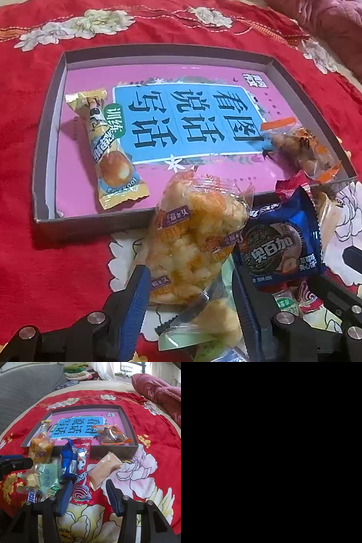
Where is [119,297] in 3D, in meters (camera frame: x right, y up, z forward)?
(-0.023, -0.043, 0.080)

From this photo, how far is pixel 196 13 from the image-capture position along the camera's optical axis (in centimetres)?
39.7

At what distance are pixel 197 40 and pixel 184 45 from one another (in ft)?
0.259

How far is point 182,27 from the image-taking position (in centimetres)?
35.4

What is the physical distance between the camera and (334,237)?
0.656 ft

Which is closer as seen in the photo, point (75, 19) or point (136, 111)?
point (136, 111)

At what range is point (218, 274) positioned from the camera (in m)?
0.138

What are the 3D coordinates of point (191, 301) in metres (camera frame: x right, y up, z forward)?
(0.006, -0.077, 0.141)

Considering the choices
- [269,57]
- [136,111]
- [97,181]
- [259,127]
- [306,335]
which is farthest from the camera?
[269,57]

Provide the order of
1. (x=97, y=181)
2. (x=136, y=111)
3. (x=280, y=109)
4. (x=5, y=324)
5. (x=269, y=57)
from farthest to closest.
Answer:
(x=269, y=57) > (x=280, y=109) > (x=136, y=111) > (x=97, y=181) > (x=5, y=324)

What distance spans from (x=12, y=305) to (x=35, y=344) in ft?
0.341

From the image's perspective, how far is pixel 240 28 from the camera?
41.3 cm

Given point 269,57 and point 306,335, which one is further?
point 269,57

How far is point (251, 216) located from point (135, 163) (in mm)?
104

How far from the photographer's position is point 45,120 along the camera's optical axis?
0.182 meters

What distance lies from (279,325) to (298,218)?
0.314 feet

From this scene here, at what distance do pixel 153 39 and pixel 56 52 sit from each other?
0.146 metres

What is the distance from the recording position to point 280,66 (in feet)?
1.014

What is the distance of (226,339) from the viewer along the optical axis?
0.110 m

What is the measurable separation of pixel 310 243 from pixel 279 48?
407 millimetres

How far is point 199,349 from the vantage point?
114 millimetres

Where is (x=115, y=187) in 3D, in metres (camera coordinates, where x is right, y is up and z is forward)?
(-0.048, -0.004, 0.173)

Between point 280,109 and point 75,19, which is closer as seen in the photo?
point 280,109
